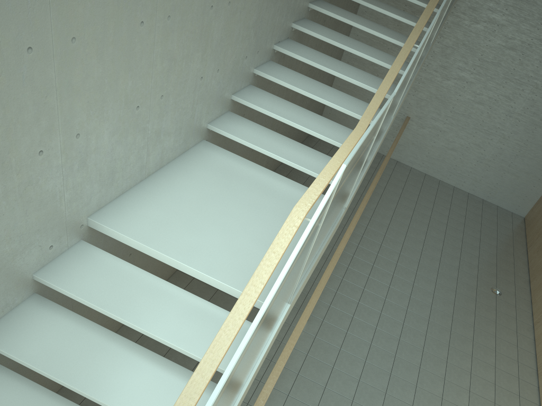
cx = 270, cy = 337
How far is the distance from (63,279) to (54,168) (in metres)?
0.69

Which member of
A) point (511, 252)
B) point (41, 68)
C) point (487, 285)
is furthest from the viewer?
point (511, 252)

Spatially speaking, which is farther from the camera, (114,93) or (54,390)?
(54,390)

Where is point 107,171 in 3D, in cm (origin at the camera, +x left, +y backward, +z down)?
(114, -314, -116)

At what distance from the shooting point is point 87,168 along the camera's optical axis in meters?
2.91

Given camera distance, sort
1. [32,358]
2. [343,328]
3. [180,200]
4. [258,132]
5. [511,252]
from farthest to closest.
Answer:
[511,252] → [343,328] → [258,132] → [180,200] → [32,358]

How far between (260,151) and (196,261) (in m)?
1.74

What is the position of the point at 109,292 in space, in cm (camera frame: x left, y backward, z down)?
(106, -296, -30)

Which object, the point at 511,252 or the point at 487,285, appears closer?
the point at 487,285

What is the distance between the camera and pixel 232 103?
466cm

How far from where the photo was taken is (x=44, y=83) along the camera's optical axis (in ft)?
7.46

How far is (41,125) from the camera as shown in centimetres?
238

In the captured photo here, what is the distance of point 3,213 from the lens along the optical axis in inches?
95.2

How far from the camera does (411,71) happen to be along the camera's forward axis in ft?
13.6

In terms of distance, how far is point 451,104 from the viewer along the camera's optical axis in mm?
8501

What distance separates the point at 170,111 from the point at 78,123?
1.11m

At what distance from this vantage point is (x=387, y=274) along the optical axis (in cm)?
656

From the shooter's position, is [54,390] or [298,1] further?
[298,1]

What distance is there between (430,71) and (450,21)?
0.78 m

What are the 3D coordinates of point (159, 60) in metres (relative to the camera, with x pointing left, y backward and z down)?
(0.77, -3.11, -1.92)

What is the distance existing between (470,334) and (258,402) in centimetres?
394

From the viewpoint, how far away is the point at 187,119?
12.8 feet

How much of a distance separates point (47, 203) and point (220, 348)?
1563 mm
